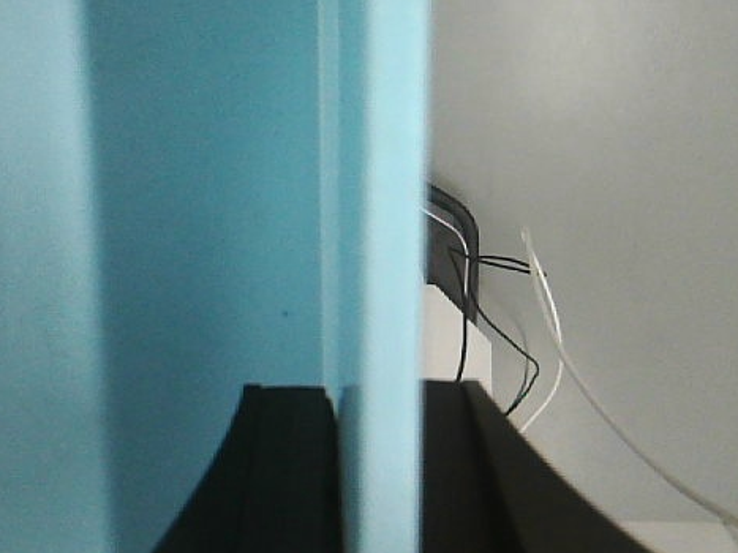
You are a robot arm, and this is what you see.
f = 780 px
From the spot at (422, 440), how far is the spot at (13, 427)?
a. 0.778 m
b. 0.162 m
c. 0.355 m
b. 0.162 m
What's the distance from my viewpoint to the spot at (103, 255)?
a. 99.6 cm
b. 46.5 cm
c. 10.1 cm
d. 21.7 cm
d. 21.7 cm
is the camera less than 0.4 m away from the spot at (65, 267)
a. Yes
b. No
a. Yes
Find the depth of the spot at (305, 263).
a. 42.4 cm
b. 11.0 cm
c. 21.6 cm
c. 21.6 cm
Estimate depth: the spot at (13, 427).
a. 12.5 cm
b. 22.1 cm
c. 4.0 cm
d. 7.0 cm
b. 22.1 cm
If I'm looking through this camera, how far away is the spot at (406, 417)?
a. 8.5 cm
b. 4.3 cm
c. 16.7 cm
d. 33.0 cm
a. 8.5 cm
